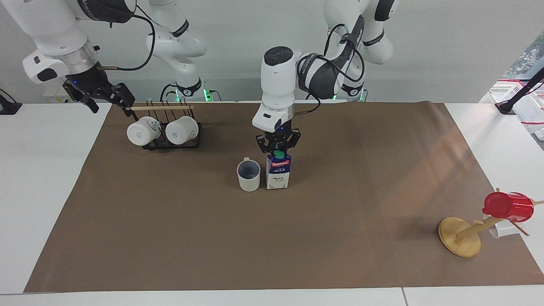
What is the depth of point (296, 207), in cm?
94.1
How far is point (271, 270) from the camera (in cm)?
81.4
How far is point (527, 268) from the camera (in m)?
0.837
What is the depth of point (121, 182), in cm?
98.2
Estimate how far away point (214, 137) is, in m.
1.121
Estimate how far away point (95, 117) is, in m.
1.168
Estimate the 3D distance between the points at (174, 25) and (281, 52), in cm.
62.3
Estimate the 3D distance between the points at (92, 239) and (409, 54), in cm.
202.1
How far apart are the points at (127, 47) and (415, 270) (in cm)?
190.0
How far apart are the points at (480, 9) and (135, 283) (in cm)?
220.6
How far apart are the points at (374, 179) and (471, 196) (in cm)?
36.1
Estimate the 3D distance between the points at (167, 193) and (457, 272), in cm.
100.5
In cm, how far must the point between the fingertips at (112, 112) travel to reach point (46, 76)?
19.3
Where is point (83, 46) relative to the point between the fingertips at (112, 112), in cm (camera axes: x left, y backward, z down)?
-5.3, 18.4, -10.1
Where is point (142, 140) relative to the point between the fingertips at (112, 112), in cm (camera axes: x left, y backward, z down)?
4.6, -25.3, 6.3
